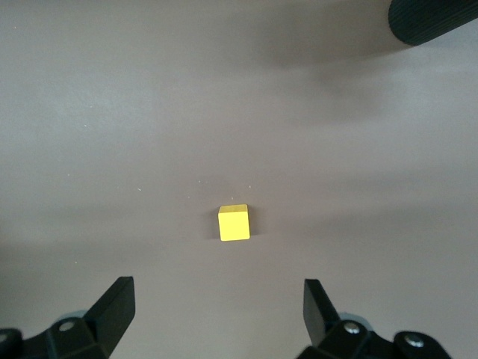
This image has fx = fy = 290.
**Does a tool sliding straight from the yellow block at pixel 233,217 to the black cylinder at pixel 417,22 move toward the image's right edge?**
yes

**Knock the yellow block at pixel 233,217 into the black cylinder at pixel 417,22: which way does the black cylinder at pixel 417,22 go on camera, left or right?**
right

